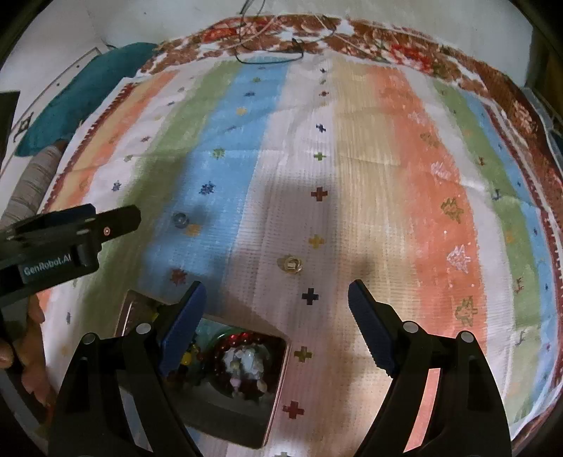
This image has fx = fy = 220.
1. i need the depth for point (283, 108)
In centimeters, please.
about 32.4 cm
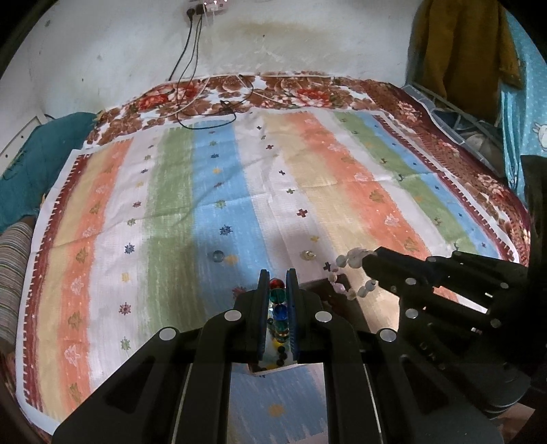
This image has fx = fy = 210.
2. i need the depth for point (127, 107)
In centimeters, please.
about 63.6 cm
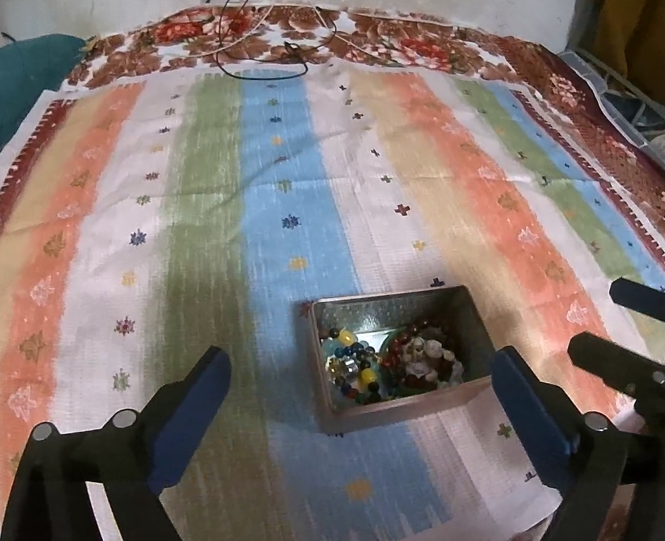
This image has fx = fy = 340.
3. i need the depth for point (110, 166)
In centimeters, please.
about 41.8 cm
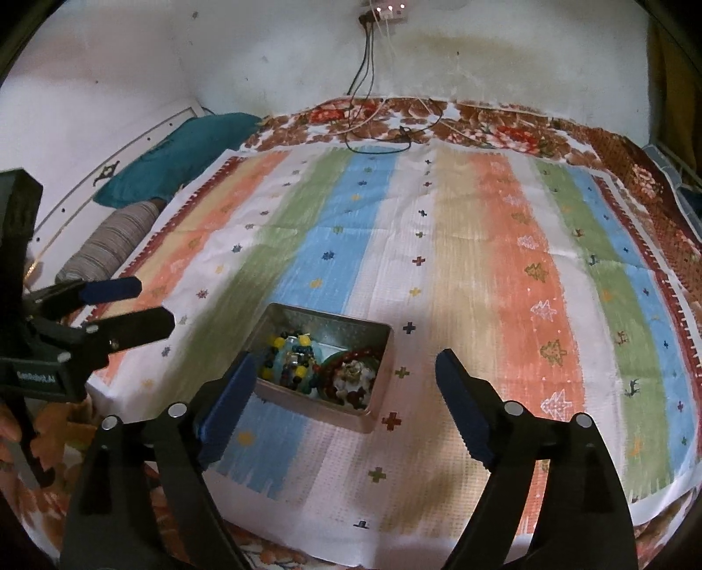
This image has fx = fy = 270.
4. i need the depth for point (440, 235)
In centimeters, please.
about 41.4 cm
